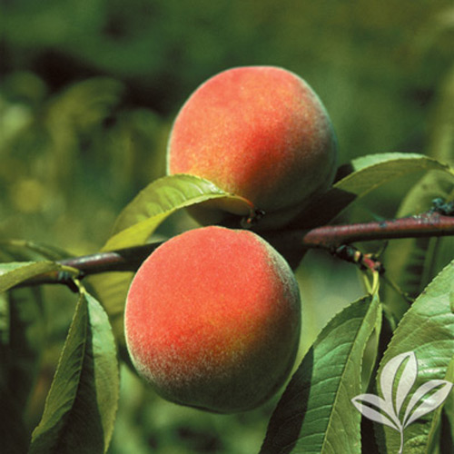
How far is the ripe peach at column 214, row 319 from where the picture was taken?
35.8 centimetres.
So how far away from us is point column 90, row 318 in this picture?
39.0 centimetres.
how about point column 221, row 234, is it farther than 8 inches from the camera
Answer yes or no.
Yes.
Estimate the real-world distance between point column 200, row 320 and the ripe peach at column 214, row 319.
0.6 centimetres.
